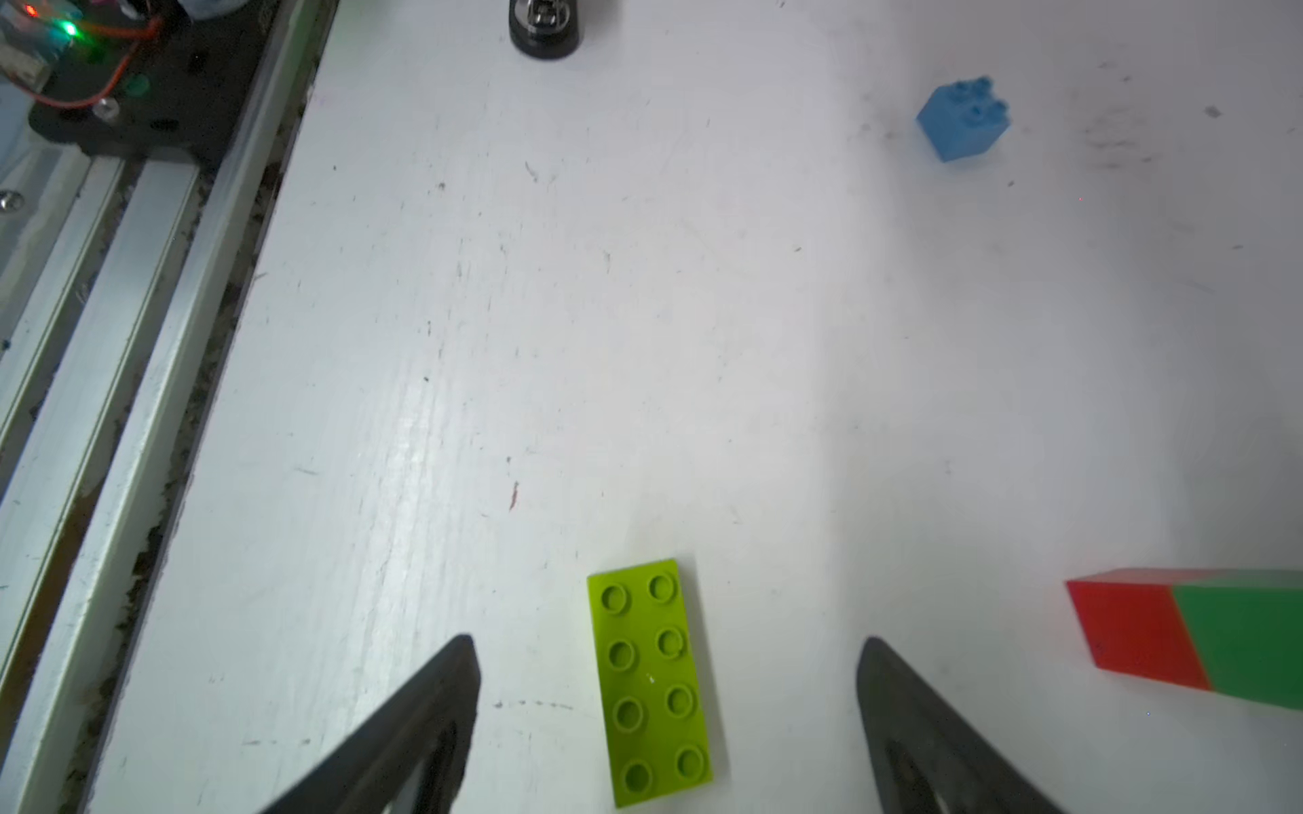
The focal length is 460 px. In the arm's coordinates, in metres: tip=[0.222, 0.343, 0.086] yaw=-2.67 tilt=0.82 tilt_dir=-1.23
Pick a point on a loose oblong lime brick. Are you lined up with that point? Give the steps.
Loose oblong lime brick: at (652, 680)
Going straight down, the gripper lands at: (633, 630)
Error right in the image ~ 0.007 m
Error up in the image ~ -0.015 m
Image right, in the arm's axes = (cos(yaw), sin(yaw)) = (cos(-2.67), sin(-2.67)) = (-0.891, -0.454)
Image up, in the arm's axes = (-sin(yaw), cos(yaw)) = (0.454, -0.891)
Move = error right * image right + error up * image up = 0.007 * (-0.891, -0.454) + (-0.015) * (0.454, -0.891) = (-0.013, 0.010) m
Goal = tip + move = (0.222, 0.343) + (-0.013, 0.010) = (0.209, 0.353) m
Length of the move = sqrt((-0.013)**2 + 0.010**2) = 0.016 m
Lined up (within 0.02 m)? 0.016 < 0.02, so yes
